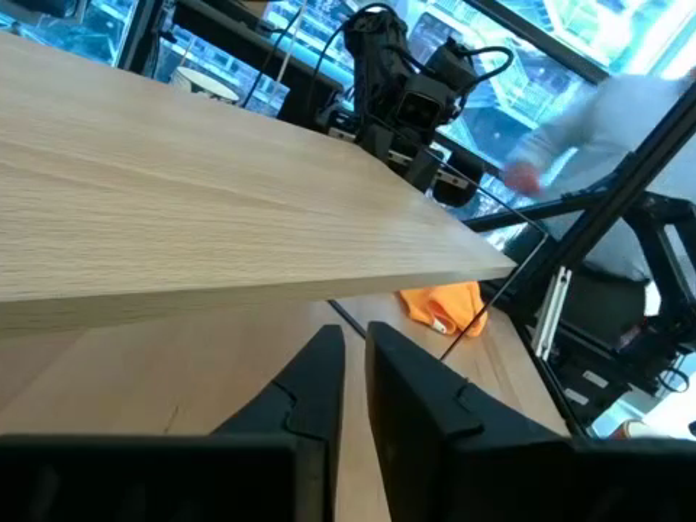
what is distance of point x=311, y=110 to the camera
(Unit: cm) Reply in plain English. It's 105.5 centimeters away.
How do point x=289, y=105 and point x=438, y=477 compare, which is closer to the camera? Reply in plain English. Point x=438, y=477, by the look of it.
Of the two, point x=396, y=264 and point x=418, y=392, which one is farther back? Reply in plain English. Point x=396, y=264 is farther.
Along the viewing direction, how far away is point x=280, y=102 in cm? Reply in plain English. 107.8 centimeters or so.
